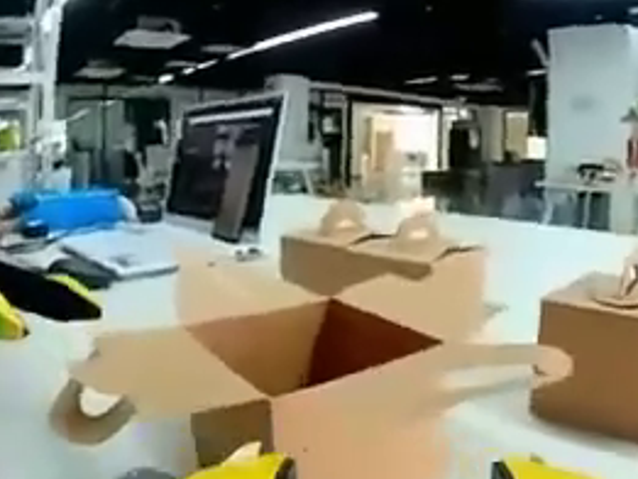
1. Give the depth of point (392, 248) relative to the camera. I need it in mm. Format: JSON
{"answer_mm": 454}
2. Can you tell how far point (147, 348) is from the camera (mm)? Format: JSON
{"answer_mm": 230}
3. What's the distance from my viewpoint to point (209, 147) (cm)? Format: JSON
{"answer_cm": 95.1}
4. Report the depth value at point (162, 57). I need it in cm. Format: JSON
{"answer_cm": 554.4}
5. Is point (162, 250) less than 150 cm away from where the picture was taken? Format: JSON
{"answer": true}
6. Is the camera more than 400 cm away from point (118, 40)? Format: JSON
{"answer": true}
